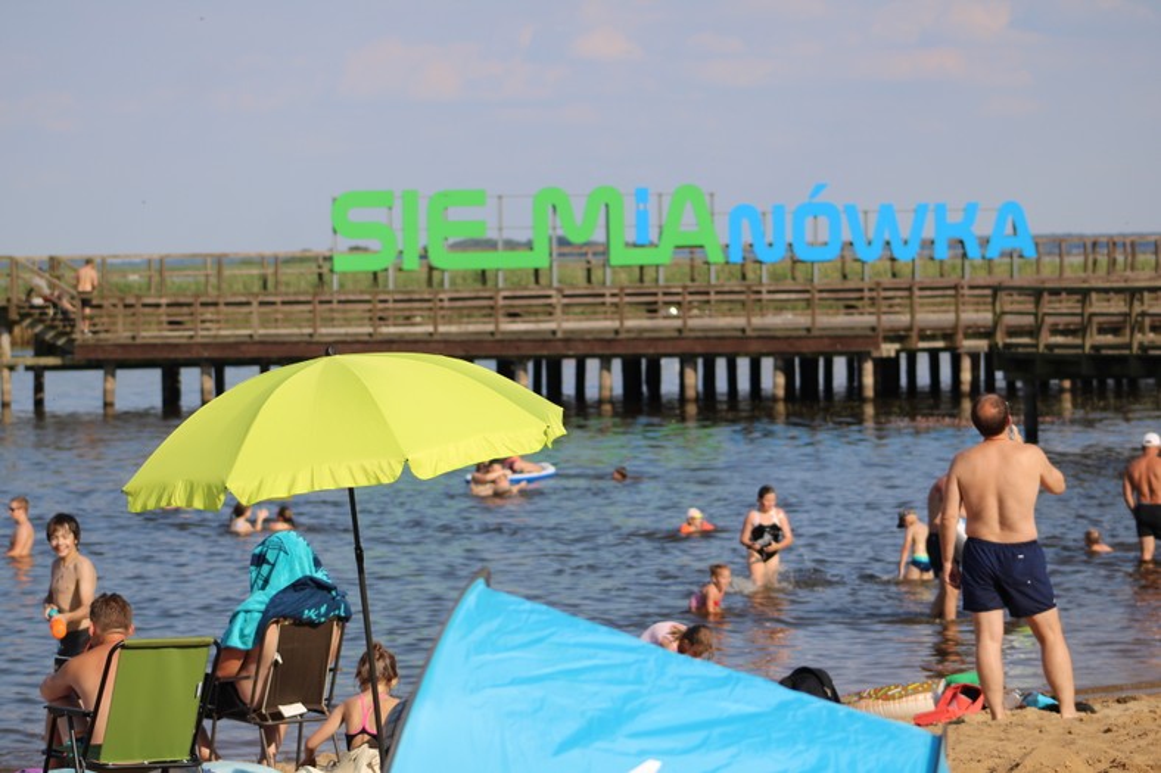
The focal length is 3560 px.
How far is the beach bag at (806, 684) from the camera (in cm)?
1430.5
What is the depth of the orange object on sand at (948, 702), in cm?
1822.7
